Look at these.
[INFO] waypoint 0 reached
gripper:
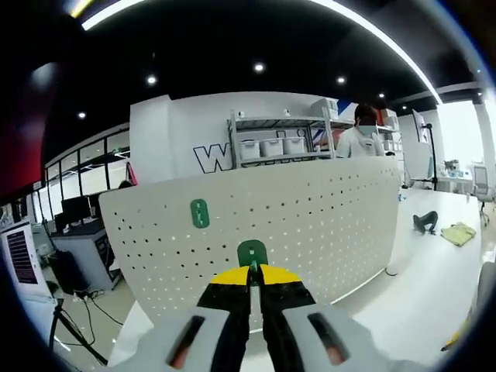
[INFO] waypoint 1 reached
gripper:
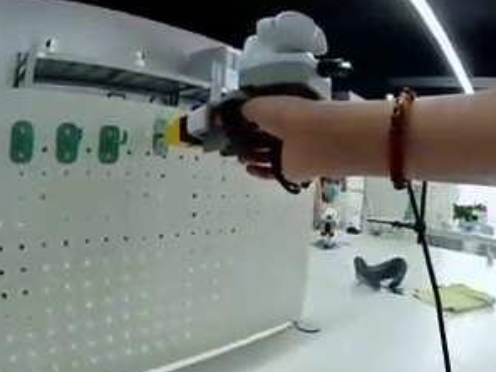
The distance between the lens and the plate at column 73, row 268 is 36 cm.
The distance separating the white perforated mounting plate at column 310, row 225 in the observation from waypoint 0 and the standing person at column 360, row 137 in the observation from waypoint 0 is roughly 147 cm.
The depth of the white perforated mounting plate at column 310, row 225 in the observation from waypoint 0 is 28 cm.
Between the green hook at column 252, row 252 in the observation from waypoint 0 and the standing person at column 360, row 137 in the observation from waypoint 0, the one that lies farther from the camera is the standing person.
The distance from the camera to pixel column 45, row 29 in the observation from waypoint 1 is 237 cm.
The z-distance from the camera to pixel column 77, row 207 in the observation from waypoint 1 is 36 cm.
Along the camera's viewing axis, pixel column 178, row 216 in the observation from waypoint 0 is 23 cm out.
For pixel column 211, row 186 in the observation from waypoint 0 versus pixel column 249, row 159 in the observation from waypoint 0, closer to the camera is pixel column 211, row 186 in the observation from waypoint 0.
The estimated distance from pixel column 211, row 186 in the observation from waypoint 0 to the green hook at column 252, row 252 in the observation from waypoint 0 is 13 cm.
